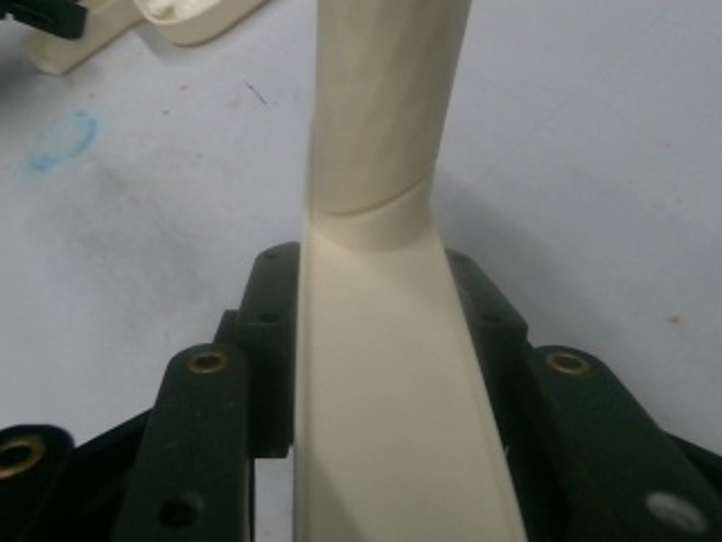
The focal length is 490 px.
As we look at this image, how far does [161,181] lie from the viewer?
0.824 feet

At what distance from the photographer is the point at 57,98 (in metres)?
0.313

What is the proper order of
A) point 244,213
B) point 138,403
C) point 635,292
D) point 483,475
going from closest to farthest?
point 483,475, point 635,292, point 138,403, point 244,213

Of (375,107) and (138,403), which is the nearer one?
(375,107)

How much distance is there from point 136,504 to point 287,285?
0.164 feet

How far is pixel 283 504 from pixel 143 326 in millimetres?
101

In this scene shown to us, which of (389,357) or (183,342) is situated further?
(183,342)

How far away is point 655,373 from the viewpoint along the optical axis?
0.523 ft

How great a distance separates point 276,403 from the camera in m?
0.076

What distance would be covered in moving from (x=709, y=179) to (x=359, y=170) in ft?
0.512

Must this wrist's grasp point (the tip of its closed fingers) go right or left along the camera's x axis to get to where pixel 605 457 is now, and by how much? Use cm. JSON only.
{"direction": "right", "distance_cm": 2.8}

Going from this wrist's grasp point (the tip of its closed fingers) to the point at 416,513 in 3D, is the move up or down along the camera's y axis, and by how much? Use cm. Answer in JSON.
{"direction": "down", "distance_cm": 2.3}

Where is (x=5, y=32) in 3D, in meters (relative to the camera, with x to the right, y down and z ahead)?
(-0.289, -0.194, 0.374)

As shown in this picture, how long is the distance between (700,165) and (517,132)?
66 millimetres

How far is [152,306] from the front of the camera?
0.710 ft

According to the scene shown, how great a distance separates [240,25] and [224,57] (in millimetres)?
27

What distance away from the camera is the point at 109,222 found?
0.811ft

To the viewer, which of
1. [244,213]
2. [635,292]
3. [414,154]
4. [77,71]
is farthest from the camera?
[77,71]

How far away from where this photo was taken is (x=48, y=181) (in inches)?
10.85

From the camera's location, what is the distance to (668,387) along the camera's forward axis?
157mm

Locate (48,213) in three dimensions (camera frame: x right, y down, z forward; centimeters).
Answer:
(-17.7, -3.3, 26.3)

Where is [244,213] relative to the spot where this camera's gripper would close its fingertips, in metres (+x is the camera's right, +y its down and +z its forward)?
(-0.055, -0.034, 0.115)

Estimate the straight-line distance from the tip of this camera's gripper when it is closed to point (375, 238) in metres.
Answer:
0.021

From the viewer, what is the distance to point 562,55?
0.225 metres

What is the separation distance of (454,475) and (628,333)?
0.128 metres

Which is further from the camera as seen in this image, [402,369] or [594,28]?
[594,28]

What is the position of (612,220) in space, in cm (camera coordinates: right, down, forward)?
(9.1, -1.8, 18.5)
